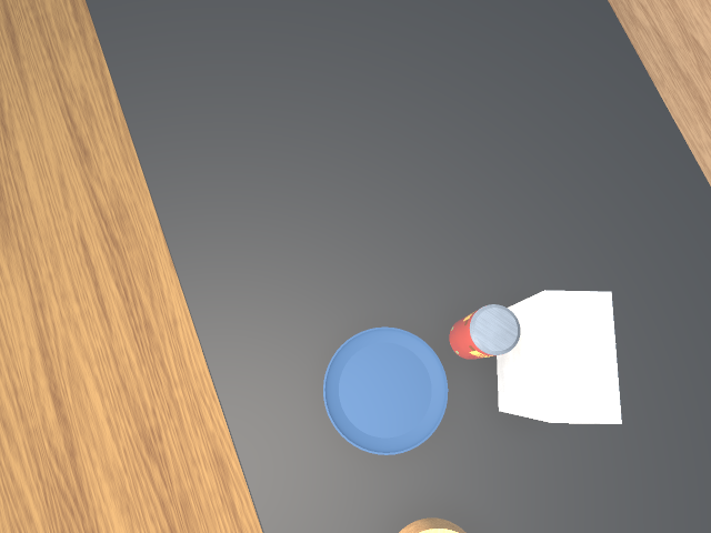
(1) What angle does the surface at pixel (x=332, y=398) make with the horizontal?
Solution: about 26 degrees
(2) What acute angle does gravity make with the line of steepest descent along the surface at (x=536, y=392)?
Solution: about 0 degrees
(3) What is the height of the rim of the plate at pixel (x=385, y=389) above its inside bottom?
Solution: about 0.3 in
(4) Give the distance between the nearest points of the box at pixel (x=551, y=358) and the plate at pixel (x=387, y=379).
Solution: about 2.5 in
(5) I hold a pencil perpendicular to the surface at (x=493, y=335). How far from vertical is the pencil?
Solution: about 0 degrees
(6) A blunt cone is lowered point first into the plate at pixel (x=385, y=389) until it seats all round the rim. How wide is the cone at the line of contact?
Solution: about 5.9 in
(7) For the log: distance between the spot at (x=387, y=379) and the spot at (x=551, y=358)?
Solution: about 9.2 in
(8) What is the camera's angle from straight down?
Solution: about 12 degrees
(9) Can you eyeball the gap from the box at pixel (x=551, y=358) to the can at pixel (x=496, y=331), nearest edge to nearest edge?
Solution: about 0.3 in
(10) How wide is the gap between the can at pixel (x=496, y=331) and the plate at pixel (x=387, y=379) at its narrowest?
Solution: about 0.9 in
